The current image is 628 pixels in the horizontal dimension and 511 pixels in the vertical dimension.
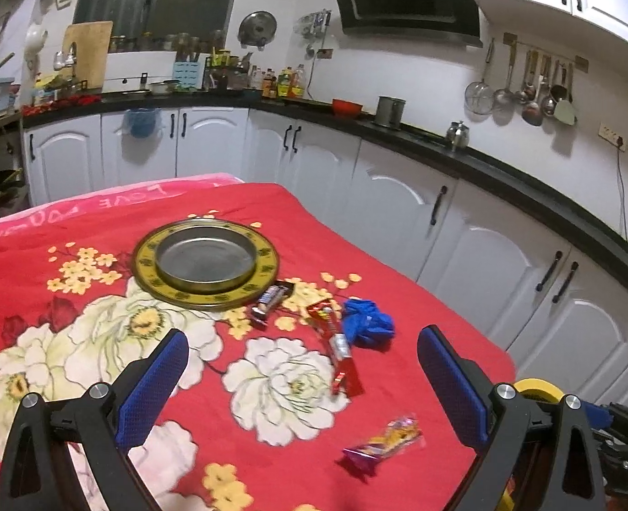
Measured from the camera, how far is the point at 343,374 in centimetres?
25.1

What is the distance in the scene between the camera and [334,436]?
0.661 ft

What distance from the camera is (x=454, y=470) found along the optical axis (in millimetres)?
179

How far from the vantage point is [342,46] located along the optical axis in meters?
1.492

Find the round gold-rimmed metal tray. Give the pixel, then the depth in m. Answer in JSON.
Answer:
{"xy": [206, 262], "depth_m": 0.355}

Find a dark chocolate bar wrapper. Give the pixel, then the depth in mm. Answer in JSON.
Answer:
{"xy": [272, 301], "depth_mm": 308}

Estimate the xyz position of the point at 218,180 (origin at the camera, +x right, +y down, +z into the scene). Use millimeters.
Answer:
(-230, -181, 640)

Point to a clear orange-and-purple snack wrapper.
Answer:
[384, 443]

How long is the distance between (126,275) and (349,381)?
0.916ft

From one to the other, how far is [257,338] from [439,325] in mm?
241

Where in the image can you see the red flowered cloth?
(414, 331)

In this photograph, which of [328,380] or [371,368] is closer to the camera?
[328,380]

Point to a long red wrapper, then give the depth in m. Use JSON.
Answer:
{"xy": [336, 349], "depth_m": 0.265}

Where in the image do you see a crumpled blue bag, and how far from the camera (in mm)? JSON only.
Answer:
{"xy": [366, 324], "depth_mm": 293}

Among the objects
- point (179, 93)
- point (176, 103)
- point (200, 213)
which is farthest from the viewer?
point (179, 93)

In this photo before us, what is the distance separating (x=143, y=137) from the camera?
1.100m

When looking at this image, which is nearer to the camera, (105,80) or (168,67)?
(105,80)

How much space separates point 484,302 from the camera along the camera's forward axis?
73.4 cm

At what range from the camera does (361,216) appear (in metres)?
1.045

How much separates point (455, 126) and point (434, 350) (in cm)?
124.7

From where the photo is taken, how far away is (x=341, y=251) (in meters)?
0.448

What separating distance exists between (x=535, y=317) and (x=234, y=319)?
2.601ft

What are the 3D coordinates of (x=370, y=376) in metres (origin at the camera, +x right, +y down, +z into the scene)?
(0.059, 0.123, 0.266)
